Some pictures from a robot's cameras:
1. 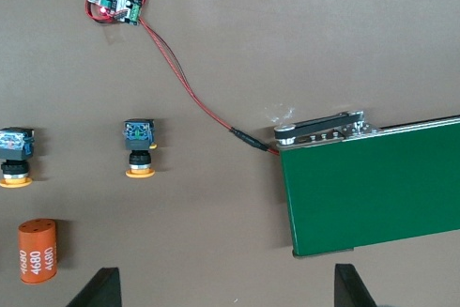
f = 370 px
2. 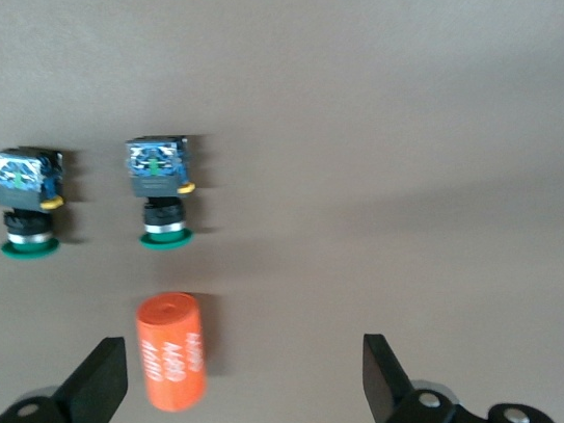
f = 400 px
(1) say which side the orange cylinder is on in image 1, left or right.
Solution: left
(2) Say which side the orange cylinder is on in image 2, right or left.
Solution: left
